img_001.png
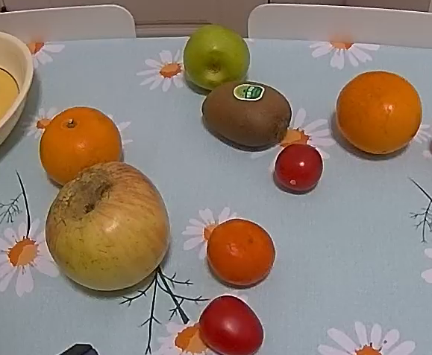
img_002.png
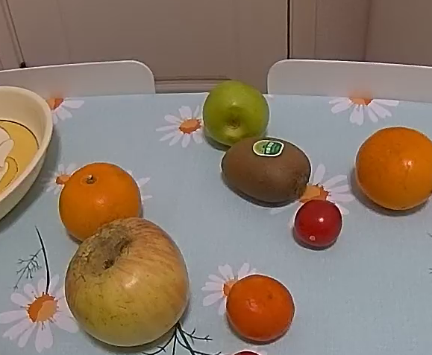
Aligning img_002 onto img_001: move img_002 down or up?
up
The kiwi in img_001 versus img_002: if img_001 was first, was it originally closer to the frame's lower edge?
no
